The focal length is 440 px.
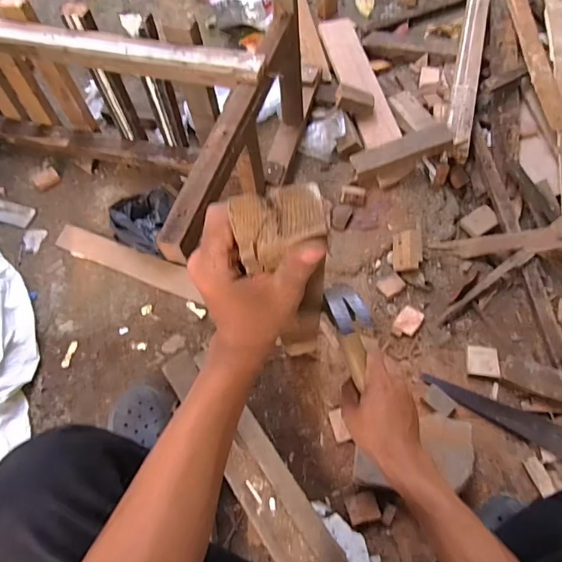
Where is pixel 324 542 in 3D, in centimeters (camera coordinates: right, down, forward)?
(7.4, 43.8, 72.8)

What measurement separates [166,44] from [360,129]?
53.7 cm

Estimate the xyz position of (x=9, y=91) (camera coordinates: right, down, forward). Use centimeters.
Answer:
(-69.4, -48.5, 112.8)

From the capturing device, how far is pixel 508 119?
1.080m

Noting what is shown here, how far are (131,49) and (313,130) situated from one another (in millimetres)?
503

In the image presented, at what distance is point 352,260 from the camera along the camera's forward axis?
1002 mm

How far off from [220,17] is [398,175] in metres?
0.868

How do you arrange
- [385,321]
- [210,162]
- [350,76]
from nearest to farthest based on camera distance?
[210,162] → [385,321] → [350,76]

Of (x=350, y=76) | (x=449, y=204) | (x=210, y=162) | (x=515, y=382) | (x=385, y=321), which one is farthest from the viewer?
(x=350, y=76)

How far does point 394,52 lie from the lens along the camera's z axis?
4.157 feet

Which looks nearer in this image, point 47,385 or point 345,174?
point 47,385

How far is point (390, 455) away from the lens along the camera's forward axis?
432mm

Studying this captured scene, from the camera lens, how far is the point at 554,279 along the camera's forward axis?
955mm

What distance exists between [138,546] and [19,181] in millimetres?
1148

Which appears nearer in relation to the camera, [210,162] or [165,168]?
[210,162]

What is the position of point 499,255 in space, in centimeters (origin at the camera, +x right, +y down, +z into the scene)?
(49.4, -5.8, 98.1)

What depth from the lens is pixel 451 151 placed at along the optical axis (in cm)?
102.5

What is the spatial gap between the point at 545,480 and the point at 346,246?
59.2 centimetres

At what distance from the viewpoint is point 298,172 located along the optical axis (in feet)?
3.730

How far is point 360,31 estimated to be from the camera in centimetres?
133.3

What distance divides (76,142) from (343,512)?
3.548ft

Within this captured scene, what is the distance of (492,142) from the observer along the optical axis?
110.6cm

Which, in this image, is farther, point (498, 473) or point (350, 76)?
point (350, 76)
